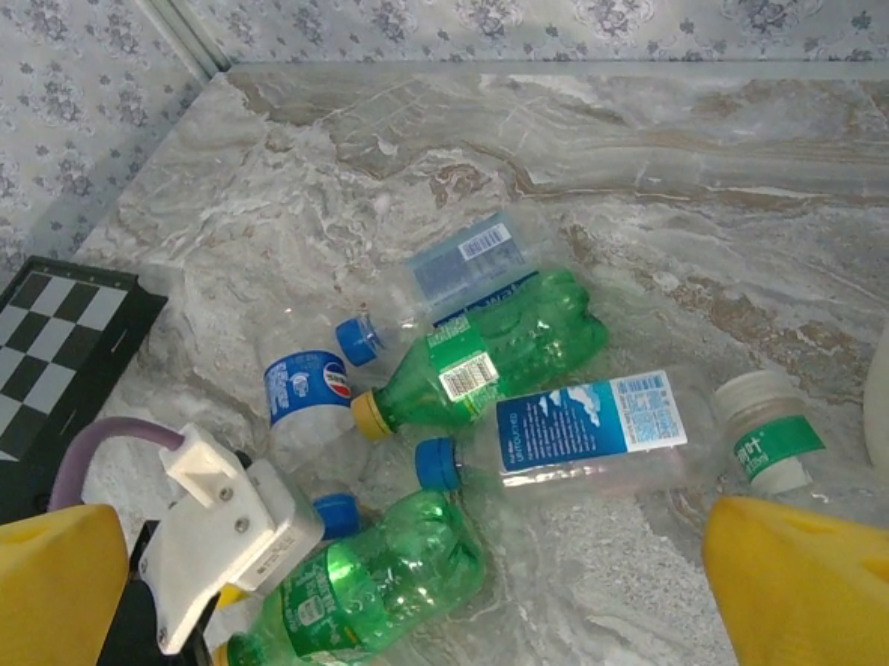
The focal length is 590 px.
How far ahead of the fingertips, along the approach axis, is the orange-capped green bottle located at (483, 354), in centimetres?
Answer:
That'd be 22.4 centimetres.
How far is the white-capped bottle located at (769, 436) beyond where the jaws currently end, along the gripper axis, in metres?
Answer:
The white-capped bottle located at (769, 436) is 0.154 metres ahead.
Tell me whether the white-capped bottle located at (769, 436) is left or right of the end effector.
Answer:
That's right.
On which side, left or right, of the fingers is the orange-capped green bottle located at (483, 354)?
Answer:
Confirmed: right.
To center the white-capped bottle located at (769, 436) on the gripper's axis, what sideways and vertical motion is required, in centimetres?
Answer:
In the tool frame, pointing the fingers straight at the white-capped bottle located at (769, 436) calls for a shift of 17.0 centimetres to the right and 10.1 centimetres down.
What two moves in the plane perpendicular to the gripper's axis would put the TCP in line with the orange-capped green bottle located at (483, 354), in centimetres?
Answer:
The alignment correction needed for the orange-capped green bottle located at (483, 354) in the tool frame is 4.2 centimetres to the right and 9.5 centimetres down.
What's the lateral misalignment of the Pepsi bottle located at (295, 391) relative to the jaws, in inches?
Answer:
Should be 2.9 inches to the left.
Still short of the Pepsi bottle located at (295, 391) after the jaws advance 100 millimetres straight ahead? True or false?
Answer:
True.
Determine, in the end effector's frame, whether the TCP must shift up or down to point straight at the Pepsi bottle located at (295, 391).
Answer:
To aim directly at the Pepsi bottle located at (295, 391), the end effector must shift, in its own frame, down.
